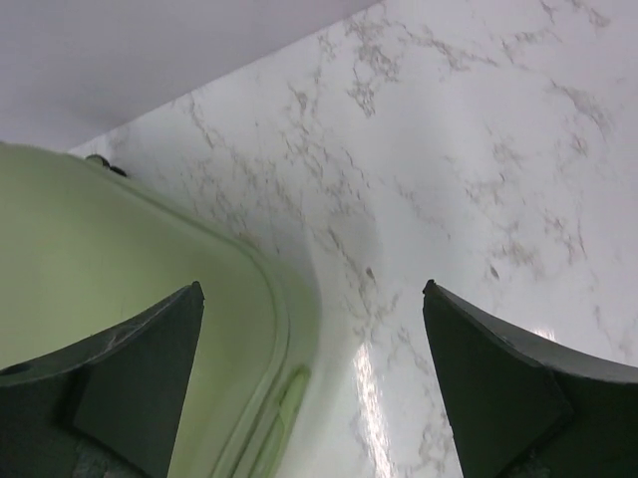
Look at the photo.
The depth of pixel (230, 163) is 21 inches.
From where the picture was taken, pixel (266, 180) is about 20 inches away.
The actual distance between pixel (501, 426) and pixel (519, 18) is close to 18 inches.
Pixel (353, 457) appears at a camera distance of 17 inches.
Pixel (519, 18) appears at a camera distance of 16 inches.
